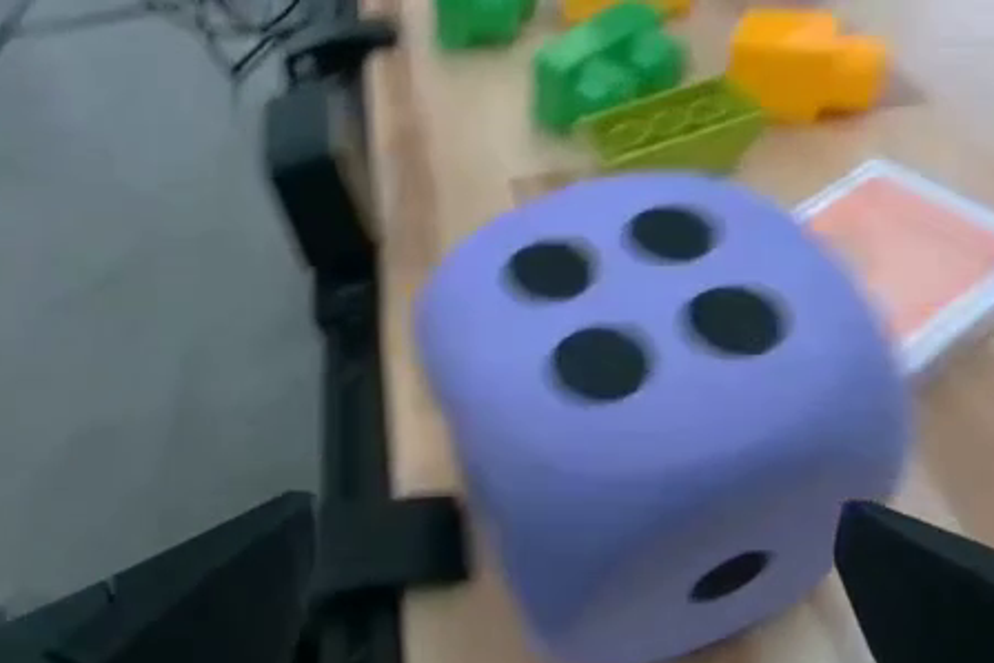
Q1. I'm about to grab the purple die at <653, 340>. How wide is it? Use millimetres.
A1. around 78 millimetres

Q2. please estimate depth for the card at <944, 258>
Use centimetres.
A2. around 21.3 centimetres

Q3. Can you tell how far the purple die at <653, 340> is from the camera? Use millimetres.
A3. around 122 millimetres

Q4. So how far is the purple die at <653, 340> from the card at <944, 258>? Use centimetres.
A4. around 14.2 centimetres

